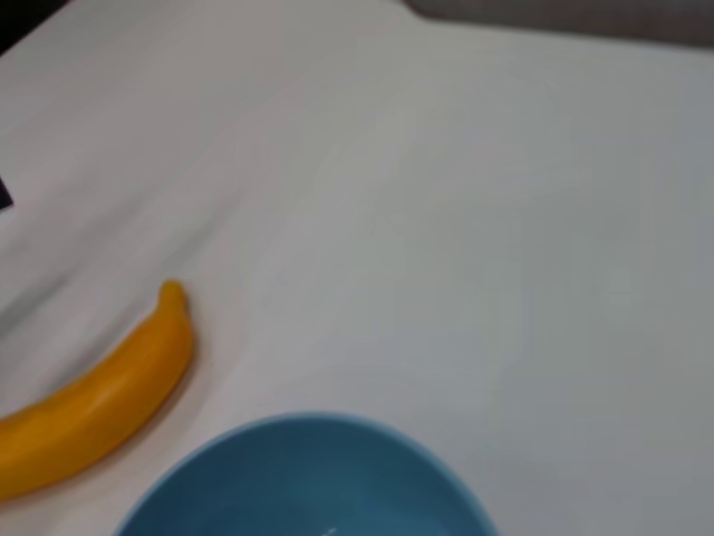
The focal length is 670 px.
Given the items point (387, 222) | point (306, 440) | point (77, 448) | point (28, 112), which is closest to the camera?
point (306, 440)

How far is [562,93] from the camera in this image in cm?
44.7

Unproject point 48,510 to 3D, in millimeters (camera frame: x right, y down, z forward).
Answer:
(-158, 121, 341)

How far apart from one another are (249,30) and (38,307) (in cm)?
31.7

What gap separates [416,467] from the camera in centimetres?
24.9

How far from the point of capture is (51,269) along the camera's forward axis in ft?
1.525

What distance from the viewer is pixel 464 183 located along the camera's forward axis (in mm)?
415

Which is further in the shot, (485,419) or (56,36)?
(56,36)

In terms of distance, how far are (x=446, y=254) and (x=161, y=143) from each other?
0.891 ft

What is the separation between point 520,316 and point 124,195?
310mm

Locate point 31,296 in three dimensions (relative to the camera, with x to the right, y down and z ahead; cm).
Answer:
(-22.1, 1.8, 45.3)

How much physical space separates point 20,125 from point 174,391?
37.3 centimetres

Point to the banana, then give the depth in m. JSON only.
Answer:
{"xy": [100, 396], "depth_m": 0.339}

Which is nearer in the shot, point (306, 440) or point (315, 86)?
point (306, 440)

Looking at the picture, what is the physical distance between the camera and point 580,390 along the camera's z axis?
30.8 cm

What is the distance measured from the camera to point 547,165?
1.335 feet

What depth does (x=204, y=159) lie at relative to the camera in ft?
1.654

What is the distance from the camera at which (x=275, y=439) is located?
10.54 inches
